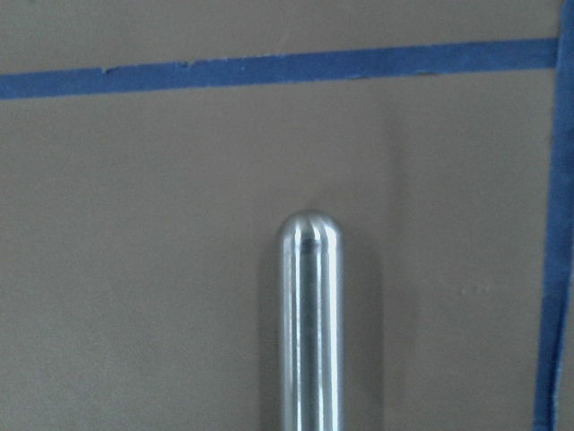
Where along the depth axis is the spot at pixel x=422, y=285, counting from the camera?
approx. 15.7 cm
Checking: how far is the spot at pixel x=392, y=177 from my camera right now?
approx. 15.3 cm
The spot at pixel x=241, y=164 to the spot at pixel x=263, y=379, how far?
approx. 8.7 cm
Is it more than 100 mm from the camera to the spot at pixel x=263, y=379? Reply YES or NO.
YES
